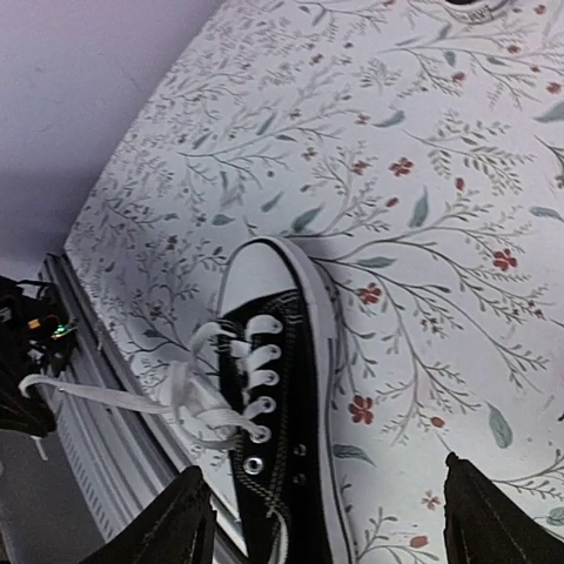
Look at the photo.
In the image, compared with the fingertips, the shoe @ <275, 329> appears higher.
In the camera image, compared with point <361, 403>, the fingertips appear lower.
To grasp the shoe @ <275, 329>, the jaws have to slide left.
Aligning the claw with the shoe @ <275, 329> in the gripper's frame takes 2.8cm to the left and 3.9cm down.
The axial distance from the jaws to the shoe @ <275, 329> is 13.7cm.
